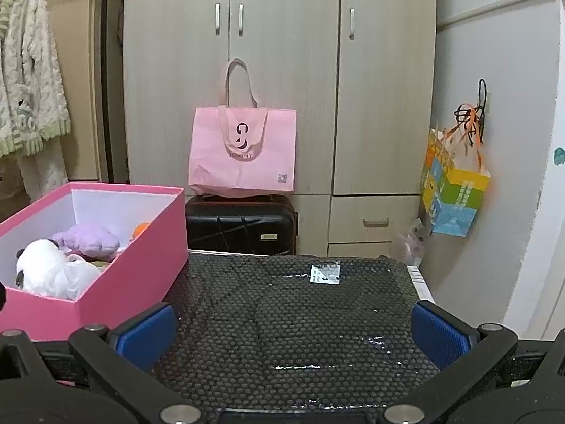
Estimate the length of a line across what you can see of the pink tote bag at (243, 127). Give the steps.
True size ≈ 31.3 cm
Endpoints: (193, 125), (296, 130)
Apparent size = √((296 − 193)² + (130 − 125)²) = 103 px
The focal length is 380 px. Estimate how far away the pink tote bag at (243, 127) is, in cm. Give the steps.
Distance from the camera = focal length × true size ÷ apparent size = 380 × 31.3 ÷ 103 = 115.5 cm
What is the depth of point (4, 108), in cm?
86.2
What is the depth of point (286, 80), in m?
1.156
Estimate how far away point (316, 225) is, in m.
1.363
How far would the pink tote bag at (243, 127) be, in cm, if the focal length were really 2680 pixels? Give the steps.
Distance from the camera = focal length × true size ÷ apparent size = 2680 × 31.3 ÷ 103 = 814.4 cm
